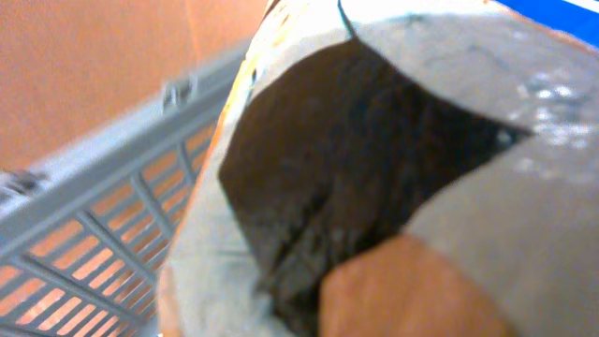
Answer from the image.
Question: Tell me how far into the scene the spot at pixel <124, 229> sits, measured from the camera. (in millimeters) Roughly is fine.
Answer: The camera depth at the spot at pixel <124, 229> is 226 mm.

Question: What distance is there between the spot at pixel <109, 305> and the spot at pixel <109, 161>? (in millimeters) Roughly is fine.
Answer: Measured in 3D, the distance from the spot at pixel <109, 305> to the spot at pixel <109, 161> is 149 mm.

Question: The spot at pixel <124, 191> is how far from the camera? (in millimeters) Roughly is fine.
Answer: The spot at pixel <124, 191> sits 207 mm from the camera.

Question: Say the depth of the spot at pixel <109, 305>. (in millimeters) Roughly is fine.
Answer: Along the camera's viewing axis, the spot at pixel <109, 305> is 260 mm out.

